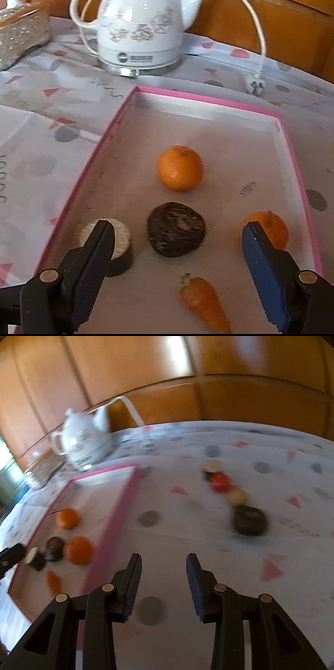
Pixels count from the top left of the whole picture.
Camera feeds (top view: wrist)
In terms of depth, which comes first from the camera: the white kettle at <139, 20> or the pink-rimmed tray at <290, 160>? The pink-rimmed tray
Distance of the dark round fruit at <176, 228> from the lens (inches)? 6.9 inches
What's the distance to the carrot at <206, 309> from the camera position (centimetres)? 14.3 centimetres
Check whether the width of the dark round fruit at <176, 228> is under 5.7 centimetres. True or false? True
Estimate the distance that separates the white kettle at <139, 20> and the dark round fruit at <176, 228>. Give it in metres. 0.307 metres
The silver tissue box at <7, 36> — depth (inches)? 14.6 inches
